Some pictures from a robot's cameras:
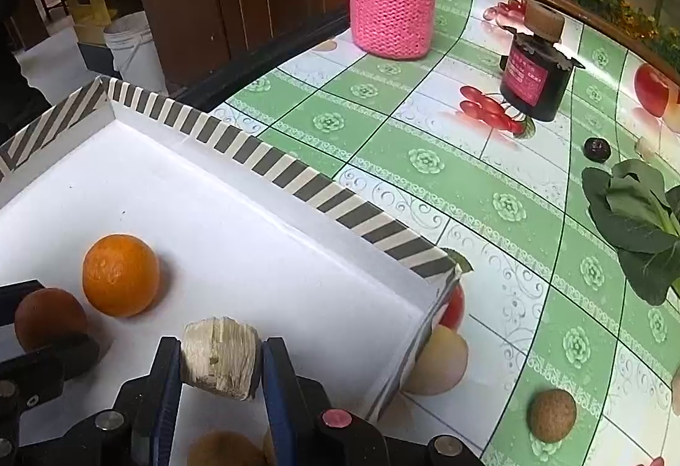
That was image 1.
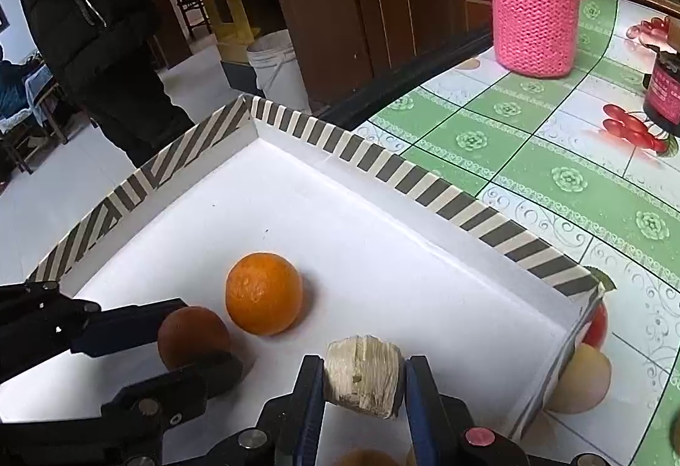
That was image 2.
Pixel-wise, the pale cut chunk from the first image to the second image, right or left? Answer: right
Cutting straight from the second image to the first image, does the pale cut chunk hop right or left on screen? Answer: left
